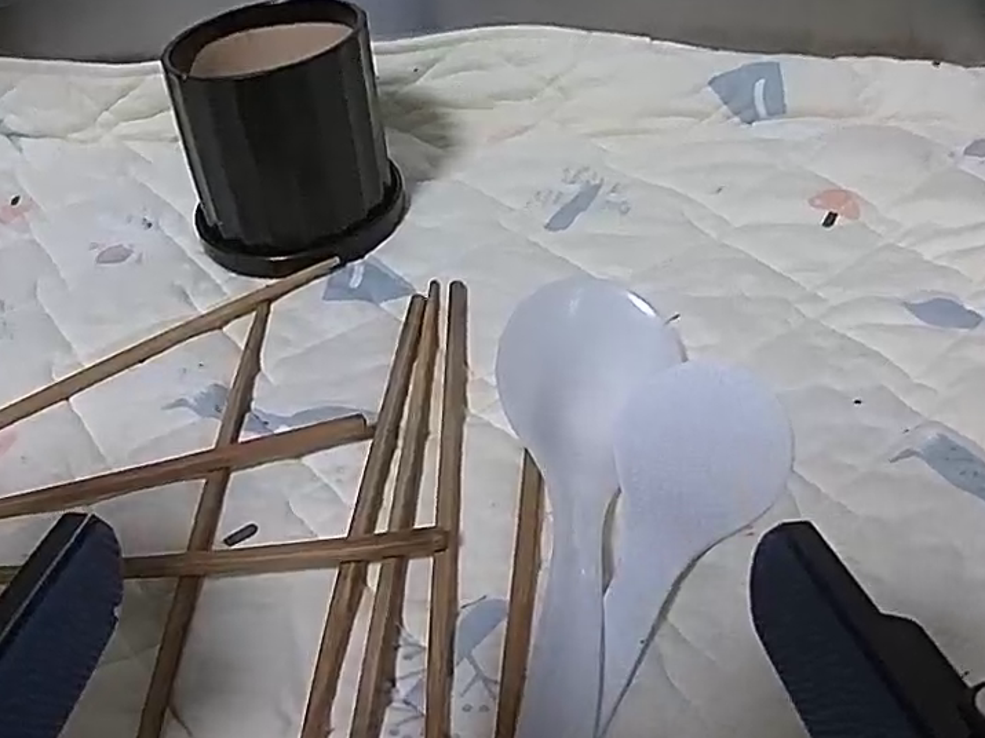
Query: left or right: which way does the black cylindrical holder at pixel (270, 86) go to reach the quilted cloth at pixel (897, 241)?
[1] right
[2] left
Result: 1
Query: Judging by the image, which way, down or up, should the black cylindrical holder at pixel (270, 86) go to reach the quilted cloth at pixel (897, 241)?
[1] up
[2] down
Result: 2
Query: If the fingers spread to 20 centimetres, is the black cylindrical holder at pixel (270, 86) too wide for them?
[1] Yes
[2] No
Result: 2
